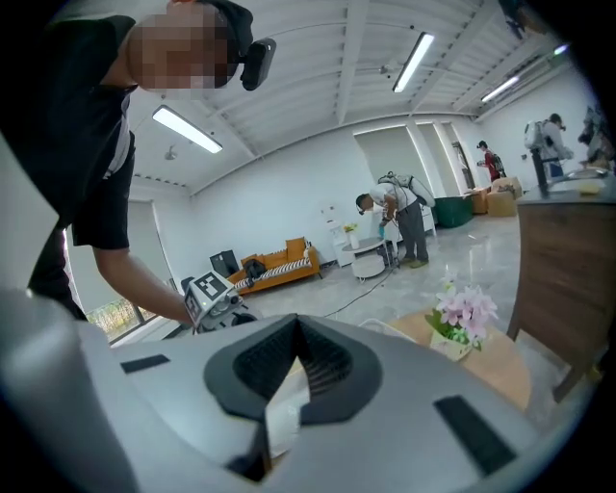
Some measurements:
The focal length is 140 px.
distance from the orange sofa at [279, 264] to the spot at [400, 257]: 222 centimetres
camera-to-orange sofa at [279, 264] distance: 290 centimetres
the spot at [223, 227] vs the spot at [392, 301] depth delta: 196 centimetres
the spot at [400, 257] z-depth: 206 centimetres
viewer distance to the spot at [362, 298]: 149 centimetres
